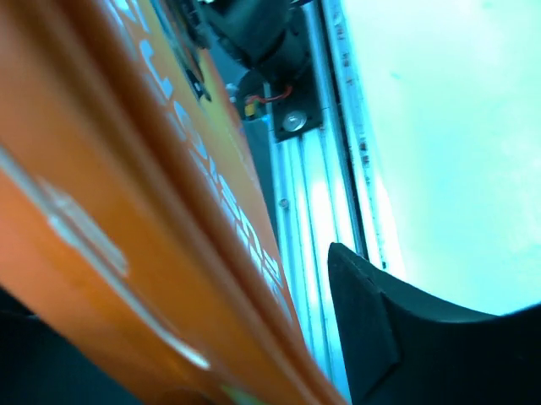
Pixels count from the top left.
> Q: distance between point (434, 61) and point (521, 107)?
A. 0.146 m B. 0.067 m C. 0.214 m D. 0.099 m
D
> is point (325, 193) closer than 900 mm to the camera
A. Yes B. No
A
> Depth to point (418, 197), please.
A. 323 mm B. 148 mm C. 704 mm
A
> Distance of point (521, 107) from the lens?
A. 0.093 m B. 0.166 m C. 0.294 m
C
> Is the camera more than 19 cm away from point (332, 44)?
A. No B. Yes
B
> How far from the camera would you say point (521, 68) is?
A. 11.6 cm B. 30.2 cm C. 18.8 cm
B
